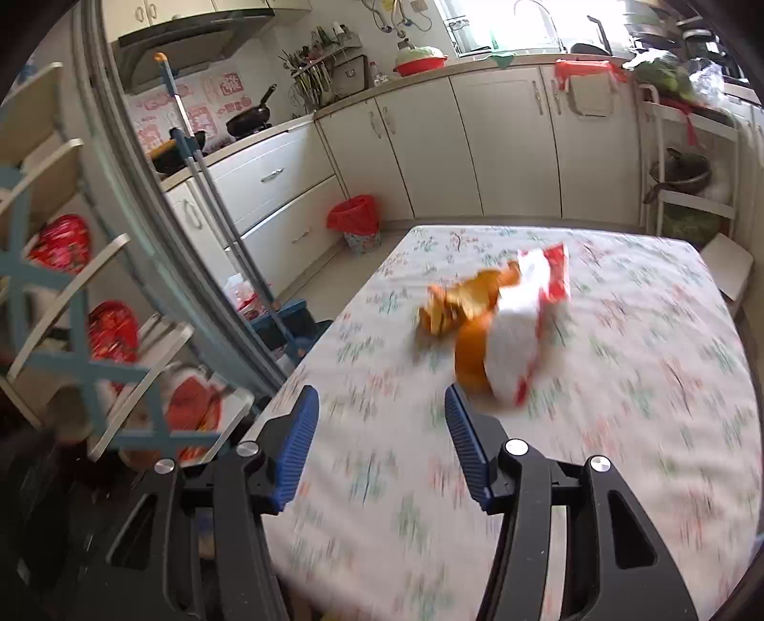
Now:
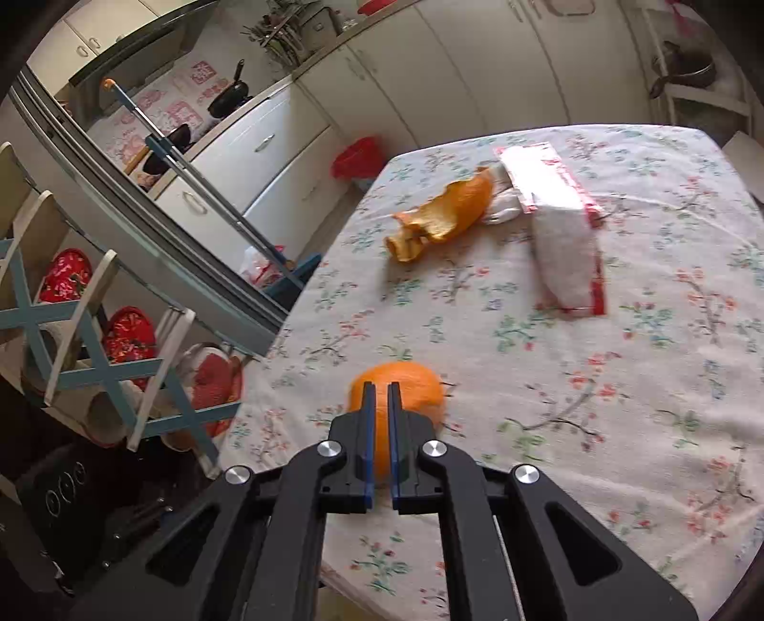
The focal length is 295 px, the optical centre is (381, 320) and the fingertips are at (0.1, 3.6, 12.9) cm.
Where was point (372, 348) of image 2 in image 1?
[405, 406]
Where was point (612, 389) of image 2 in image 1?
[614, 445]
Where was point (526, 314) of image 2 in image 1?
[547, 390]
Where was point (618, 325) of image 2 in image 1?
[617, 400]
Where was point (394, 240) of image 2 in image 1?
[427, 310]
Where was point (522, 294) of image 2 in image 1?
[543, 373]
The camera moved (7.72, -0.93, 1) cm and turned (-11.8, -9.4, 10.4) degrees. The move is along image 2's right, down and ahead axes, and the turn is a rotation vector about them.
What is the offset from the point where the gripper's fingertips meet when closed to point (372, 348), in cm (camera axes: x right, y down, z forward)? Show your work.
In image 1: (405, 406)
Lens distortion: small
Corrected for the turn = (405, 406) rotated by (11.8, 9.4, -10.4) degrees = (463, 335)
Parallax in x = 463 - 372 = 91 px
Pixels from centre = 463 - 381 = 82 px
Depth = (focal length × move right - pixels from centre × move ahead) / parallax = (295 × 7.72 - 82 × 1) / 91 = (2277.4 - 82) / 91 = 2195.4 / 91 = 24.1 cm
Right of the camera = (x - centre x) × depth / focal length = (372 - 381) × 24.1 / 295 = -0.7 cm
Down from the camera = (y - centre y) × depth / focal length = (348 - 320) × 24.1 / 295 = 2.3 cm
From the fingertips = (right, down, depth) - fingertips = (-0.7, 2.3, 24.1) - (0.1, 3.6, 12.9) = (-0.8, -1.3, 11.2) cm
Between the fingers? no
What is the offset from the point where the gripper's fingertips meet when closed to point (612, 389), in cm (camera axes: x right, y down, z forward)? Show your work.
In image 1: (614, 445)
Lens distortion: too large to triangulate
Depth ≈ 12.0 cm
Right of the camera ≈ 12.5 cm
Down from the camera ≈ 3.7 cm
From the fingertips = (right, down, depth) - fingertips = (12.5, 3.7, 12.0) - (0.1, 3.6, 12.9) = (12.4, 0.1, -0.9) cm
Between the fingers? no
